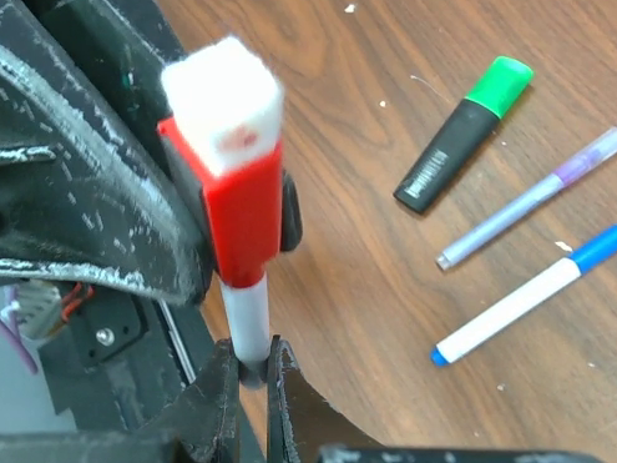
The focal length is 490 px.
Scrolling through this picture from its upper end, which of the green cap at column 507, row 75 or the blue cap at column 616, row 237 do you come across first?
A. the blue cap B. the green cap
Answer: B
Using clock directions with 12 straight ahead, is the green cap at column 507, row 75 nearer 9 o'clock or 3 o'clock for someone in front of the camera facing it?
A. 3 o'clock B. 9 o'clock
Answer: B
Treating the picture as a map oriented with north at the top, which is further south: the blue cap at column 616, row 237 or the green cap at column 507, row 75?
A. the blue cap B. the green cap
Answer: A
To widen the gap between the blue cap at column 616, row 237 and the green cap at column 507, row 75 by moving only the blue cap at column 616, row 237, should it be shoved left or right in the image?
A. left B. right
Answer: B
